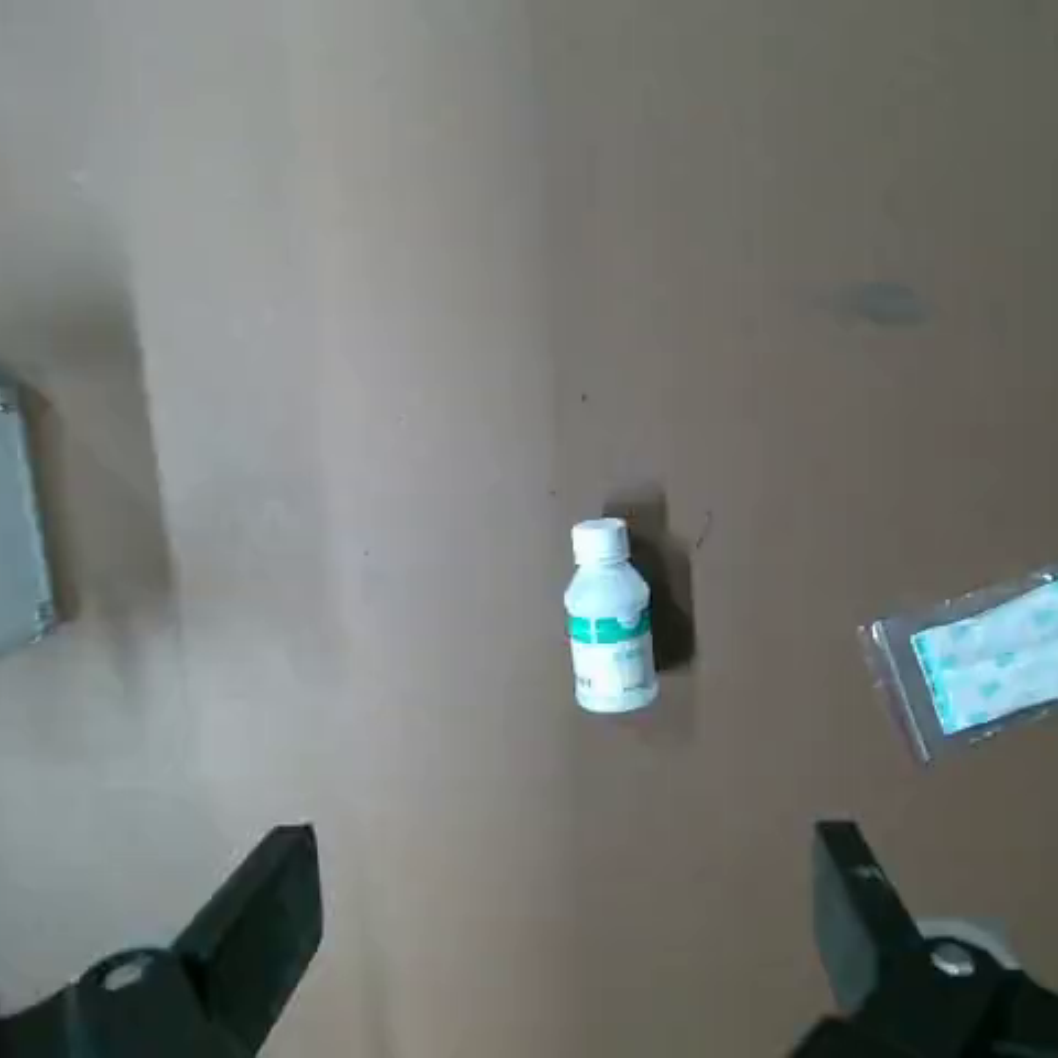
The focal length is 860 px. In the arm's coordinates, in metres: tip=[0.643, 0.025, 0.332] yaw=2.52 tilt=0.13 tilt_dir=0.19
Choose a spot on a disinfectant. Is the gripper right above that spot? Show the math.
Disinfectant: pixel (611, 620)
Where the gripper would land: (660, 507)
Offset right in the image ≈ -0.023 m
Offset up in the image ≈ -0.052 m
Image right, in the arm's axes = (cos(yaw), sin(yaw)) = (cos(2.52), sin(2.52)) = (-0.813, 0.582)
Image up, in the arm's axes = (-sin(yaw), cos(yaw)) = (-0.582, -0.813)
Move = offset right × image right + offset up × image up = -0.023 × (-0.813, 0.582) + (-0.052) × (-0.582, -0.813) = (0.049, 0.029) m
New position = tip + move = (0.643, 0.025) + (0.049, 0.029) = (0.692, 0.054) m
Length of the move = √(0.049² + 0.029²) = 0.057 m
Lined up (within 0.02 m)? 0.057 ≥ 0.02, so no
